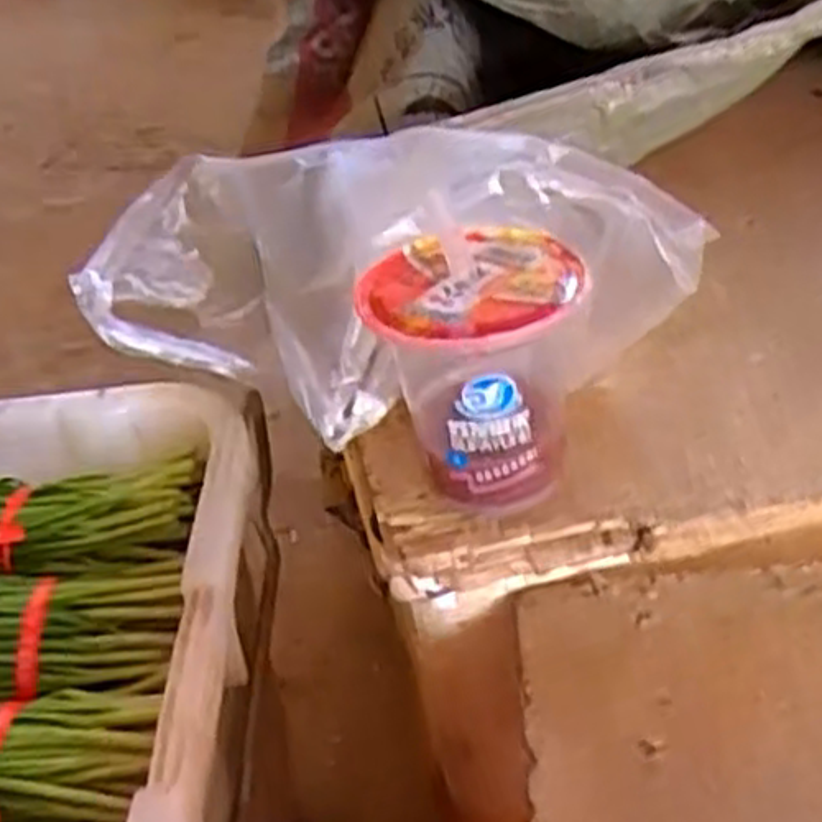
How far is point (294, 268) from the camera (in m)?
0.442
